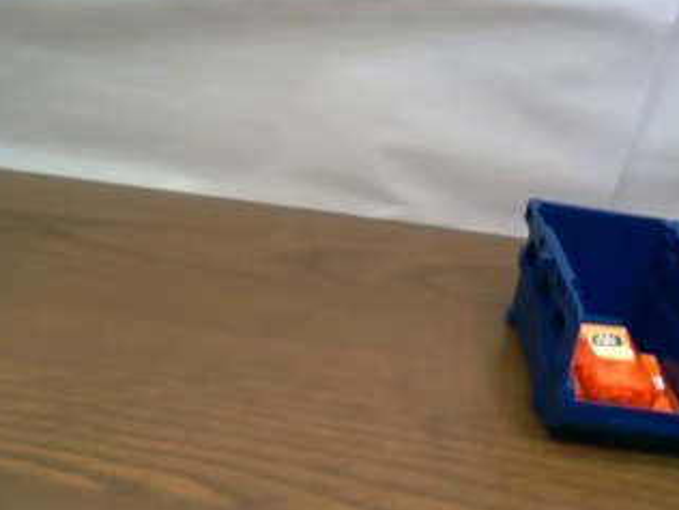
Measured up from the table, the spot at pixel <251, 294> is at 0 in.
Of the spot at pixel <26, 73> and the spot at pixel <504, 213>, the spot at pixel <26, 73> is higher.
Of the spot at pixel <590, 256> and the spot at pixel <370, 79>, the spot at pixel <590, 256> is lower.
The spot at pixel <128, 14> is 6 in above the table.
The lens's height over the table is 10 in.
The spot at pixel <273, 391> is 0 in above the table.
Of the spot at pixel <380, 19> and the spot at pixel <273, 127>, the spot at pixel <273, 127> is lower.
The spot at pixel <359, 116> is 4 in above the table.
